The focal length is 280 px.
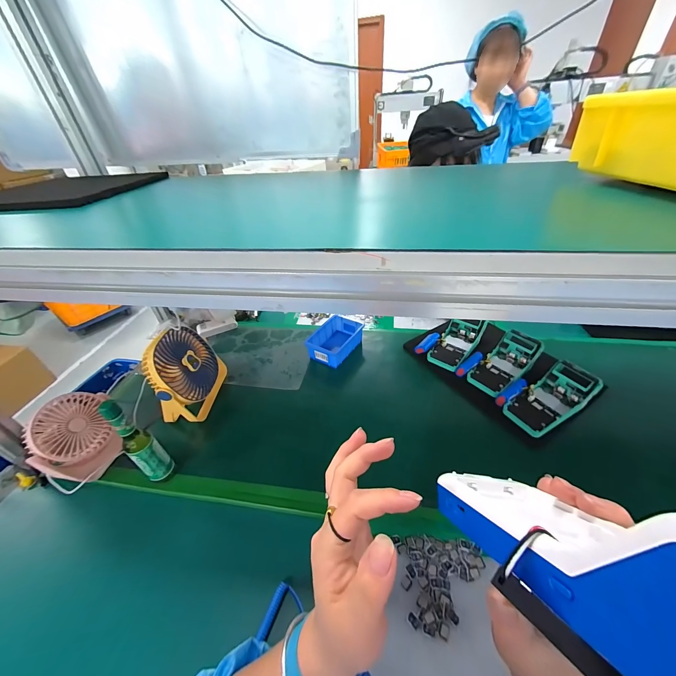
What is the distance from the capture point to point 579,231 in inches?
14.81

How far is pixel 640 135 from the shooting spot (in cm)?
29.1

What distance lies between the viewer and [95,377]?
0.947 meters

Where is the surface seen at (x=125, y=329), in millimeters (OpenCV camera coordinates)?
(-1569, -59, 2100)

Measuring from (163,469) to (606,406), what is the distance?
0.870m

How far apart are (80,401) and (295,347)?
0.440 meters

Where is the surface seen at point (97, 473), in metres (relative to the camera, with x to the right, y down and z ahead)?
(-0.411, 0.233, 0.488)

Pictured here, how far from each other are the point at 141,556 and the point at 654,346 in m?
1.251

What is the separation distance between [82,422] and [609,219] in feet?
2.692

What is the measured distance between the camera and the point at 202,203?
31.46 inches

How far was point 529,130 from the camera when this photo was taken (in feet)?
4.302

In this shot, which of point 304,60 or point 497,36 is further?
point 497,36

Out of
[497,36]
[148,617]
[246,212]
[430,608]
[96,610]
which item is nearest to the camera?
[430,608]

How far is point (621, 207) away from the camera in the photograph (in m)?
0.330

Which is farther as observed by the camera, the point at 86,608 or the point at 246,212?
the point at 246,212

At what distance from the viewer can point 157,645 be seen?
57.7cm

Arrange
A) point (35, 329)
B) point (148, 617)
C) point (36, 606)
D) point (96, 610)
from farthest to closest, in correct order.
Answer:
point (35, 329)
point (148, 617)
point (96, 610)
point (36, 606)

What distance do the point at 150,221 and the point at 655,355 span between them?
4.295ft

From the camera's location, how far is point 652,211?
30.6 centimetres

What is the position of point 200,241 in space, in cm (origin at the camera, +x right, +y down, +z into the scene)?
(-41.2, -28.8, 85.5)

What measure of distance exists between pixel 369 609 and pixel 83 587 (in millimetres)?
656

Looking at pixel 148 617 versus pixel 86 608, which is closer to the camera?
pixel 86 608

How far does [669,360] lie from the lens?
68.6cm
